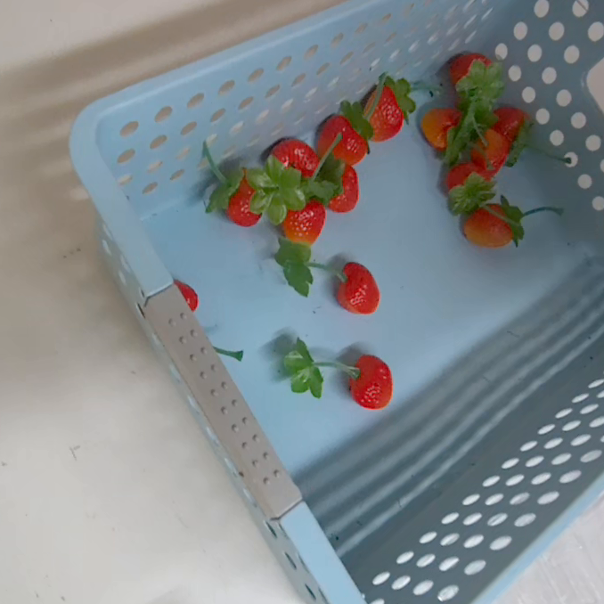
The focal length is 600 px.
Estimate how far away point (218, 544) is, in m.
0.267
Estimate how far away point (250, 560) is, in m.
0.269
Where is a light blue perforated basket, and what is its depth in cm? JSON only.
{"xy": [548, 344], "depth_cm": 34.4}
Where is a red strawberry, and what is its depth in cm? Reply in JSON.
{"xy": [357, 292], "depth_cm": 30.0}
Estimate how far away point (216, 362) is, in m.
0.198
